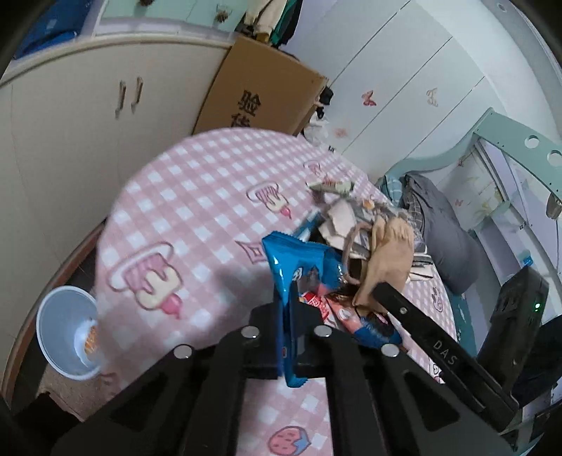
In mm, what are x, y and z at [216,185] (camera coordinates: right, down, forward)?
(-65, -49, 203)

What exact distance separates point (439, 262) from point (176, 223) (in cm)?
145.7

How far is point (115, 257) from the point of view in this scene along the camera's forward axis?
0.364ft

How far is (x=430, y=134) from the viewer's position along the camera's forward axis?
1.26 meters

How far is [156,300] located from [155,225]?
59 mm

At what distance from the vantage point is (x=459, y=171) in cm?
132.3

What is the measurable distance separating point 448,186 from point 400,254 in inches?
74.37

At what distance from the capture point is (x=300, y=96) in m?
0.78

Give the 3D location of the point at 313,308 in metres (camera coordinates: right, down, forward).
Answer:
(0.015, 0.035, 0.098)

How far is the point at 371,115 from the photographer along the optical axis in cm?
132.2

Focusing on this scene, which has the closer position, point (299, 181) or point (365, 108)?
point (299, 181)

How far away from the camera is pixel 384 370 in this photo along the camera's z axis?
0.06 metres

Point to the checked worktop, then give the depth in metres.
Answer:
(183,196), 0.172 metres

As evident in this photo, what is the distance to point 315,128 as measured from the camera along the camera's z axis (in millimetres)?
1297

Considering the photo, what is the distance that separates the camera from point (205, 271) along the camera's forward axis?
145 mm

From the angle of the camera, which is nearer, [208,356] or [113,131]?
[208,356]

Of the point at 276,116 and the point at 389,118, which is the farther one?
the point at 389,118

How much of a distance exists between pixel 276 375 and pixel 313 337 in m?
0.02
